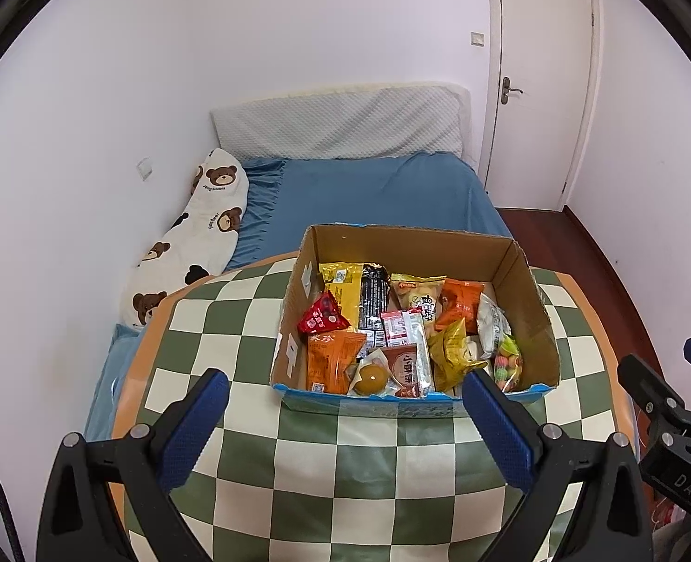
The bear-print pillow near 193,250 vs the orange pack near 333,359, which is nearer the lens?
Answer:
The orange pack.
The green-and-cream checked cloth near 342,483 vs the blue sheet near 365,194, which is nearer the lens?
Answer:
The green-and-cream checked cloth.
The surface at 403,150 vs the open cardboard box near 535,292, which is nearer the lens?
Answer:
The open cardboard box near 535,292.
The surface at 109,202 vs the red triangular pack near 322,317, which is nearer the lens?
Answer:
The red triangular pack near 322,317.
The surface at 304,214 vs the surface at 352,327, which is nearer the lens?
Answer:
The surface at 352,327.
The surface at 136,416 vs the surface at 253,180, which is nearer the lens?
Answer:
The surface at 136,416.
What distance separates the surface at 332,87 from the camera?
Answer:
1.350 m.
